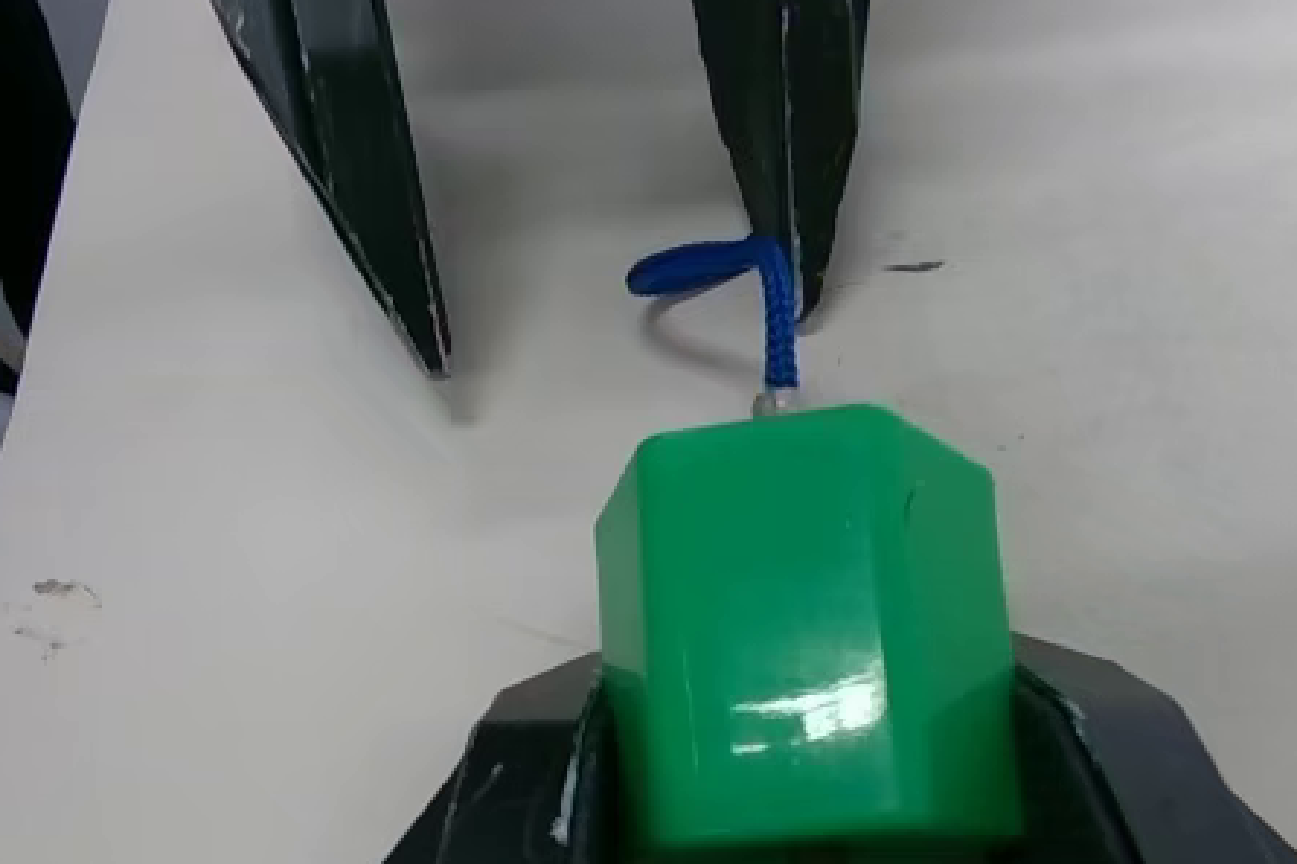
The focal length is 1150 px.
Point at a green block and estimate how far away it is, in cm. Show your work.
Pixel: (804, 603)
Endpoints: (795, 413), (817, 840)
Size in the image = sqrt((817 - 795)^2 + (840 - 413)^2) = 428 px
Physical size ≈ 3.1 cm
Distance = focal length * physical size / size in the image = 1150 * 3.1 / 428 = 8.3 cm
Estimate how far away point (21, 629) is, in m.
0.112
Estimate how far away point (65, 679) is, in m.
0.109
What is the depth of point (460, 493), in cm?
11.4
